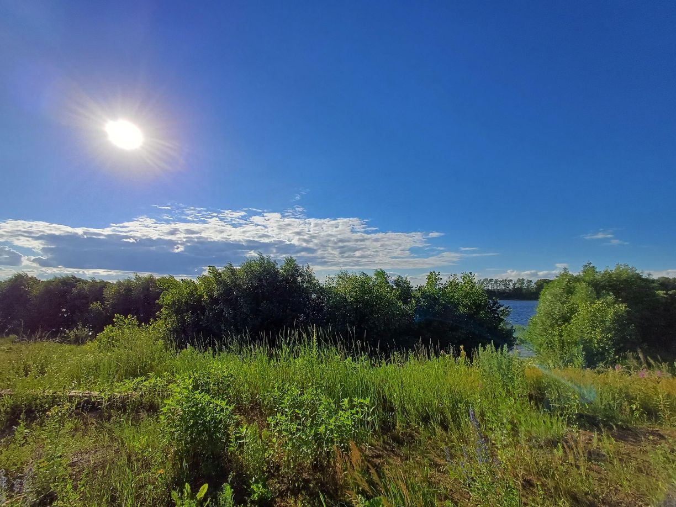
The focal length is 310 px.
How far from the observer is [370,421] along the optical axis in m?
2.98

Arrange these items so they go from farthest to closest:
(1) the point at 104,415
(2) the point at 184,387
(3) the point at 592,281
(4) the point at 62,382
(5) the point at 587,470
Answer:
(3) the point at 592,281 > (4) the point at 62,382 > (1) the point at 104,415 > (2) the point at 184,387 > (5) the point at 587,470

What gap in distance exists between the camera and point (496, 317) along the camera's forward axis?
12.0 meters

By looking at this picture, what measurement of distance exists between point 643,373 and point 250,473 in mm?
5660

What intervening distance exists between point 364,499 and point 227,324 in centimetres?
855

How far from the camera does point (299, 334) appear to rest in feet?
31.6

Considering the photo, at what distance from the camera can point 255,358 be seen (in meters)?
5.21

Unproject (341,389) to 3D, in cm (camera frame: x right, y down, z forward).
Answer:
(4, 157, 361)

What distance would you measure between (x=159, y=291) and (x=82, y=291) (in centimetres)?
600

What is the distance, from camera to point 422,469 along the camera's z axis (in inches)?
95.5

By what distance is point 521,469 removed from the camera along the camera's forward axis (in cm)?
230

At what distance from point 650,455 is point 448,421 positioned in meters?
1.51

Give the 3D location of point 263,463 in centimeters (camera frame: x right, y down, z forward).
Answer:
(-57, 163, 242)

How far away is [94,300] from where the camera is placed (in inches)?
728

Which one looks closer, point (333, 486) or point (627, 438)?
point (333, 486)

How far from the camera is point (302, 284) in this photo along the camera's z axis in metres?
10.5

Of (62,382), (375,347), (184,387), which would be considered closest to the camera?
(184,387)

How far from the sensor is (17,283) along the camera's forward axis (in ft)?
60.8

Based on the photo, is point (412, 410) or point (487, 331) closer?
point (412, 410)

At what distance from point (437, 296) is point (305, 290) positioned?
512 centimetres

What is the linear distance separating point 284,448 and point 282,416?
0.23 m

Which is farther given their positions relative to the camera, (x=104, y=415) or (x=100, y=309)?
(x=100, y=309)

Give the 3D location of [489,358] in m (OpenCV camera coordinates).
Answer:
(1.95, 1.35, 4.03)
